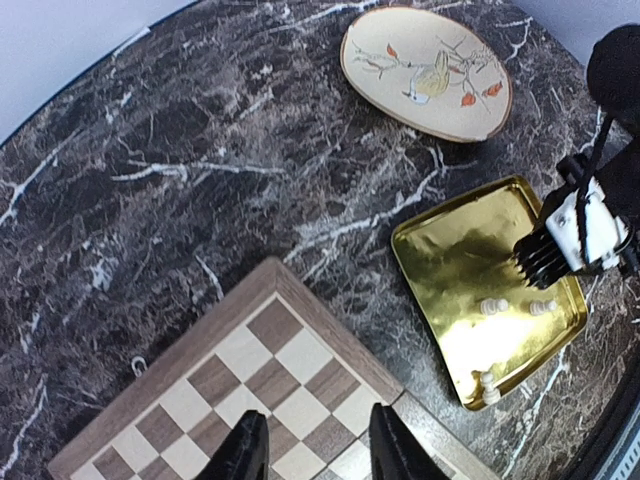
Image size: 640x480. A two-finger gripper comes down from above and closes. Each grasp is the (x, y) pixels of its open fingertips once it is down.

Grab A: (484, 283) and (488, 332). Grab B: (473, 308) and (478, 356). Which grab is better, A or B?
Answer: A

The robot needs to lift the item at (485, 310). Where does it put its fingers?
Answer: [[485, 284], [491, 331]]

